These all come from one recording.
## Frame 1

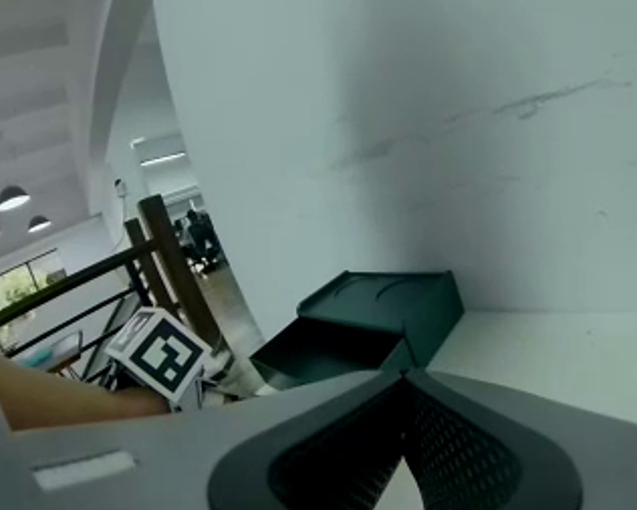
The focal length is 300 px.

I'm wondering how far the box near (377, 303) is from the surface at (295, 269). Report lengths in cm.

Roughly 34 cm

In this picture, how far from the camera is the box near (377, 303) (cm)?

Roughly 46 cm

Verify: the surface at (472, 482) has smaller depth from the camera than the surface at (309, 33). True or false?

True

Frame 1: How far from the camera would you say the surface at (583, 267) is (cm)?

Roughly 28 cm

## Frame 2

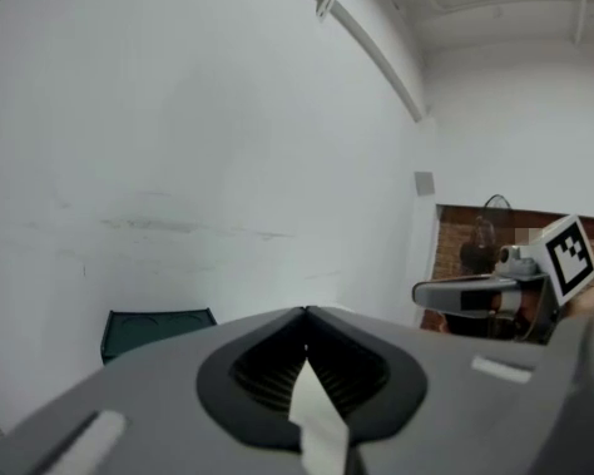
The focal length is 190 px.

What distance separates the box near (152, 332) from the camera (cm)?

Roughly 32 cm

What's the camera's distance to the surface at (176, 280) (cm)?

Roughly 40 cm

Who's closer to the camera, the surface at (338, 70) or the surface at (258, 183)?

The surface at (258, 183)

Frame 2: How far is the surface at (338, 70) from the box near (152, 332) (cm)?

Roughly 108 cm

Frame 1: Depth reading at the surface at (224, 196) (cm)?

Roughly 89 cm

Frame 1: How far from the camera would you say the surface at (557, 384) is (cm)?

Roughly 26 cm

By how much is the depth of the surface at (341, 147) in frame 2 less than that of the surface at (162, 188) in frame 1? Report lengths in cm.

418 cm

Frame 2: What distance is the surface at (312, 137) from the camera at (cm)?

Roughly 59 cm

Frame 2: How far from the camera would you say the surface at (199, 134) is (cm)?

Roughly 37 cm

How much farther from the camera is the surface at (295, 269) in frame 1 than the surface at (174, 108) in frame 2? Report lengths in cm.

44 cm

